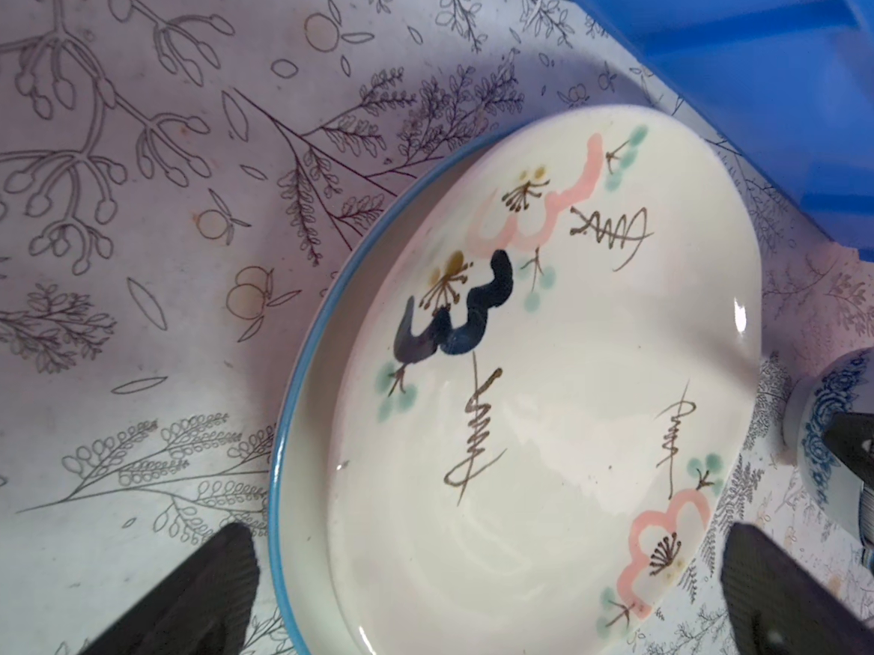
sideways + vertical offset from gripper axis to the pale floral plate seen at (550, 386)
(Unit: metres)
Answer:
Right 0.022m and down 0.030m.
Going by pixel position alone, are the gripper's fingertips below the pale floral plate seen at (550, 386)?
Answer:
Yes.
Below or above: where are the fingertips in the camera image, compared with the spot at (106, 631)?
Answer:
Above.
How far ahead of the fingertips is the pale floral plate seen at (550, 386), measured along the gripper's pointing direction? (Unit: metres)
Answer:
0.081m.
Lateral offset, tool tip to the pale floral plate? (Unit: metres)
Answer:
Right 0.022m.
